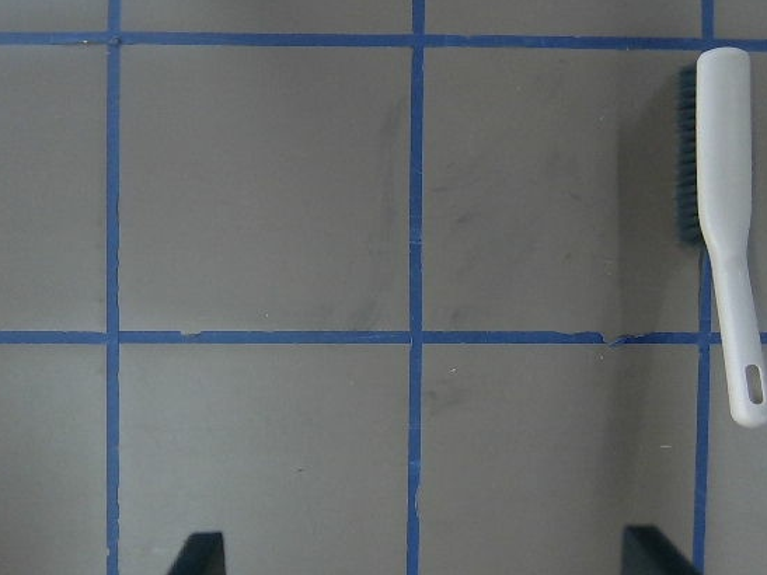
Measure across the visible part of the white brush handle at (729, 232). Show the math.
Physical size ≈ 26.7 cm
Edge pixels: (718, 49), (741, 423)
Apparent size = √((741 − 718)² + (423 − 49)²) = 375 px
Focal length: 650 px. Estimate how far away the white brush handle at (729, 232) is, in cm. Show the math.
Depth = focal length × physical size ÷ apparent size = 650 × 26.7 ÷ 375 = 46.3 cm
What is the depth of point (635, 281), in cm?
52.5
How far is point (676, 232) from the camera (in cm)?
52.4
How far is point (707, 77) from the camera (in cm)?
47.2
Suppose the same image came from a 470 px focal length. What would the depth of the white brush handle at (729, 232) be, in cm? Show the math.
Depth = focal length × physical size ÷ apparent size = 470 × 26.7 ÷ 375 = 33.5 cm
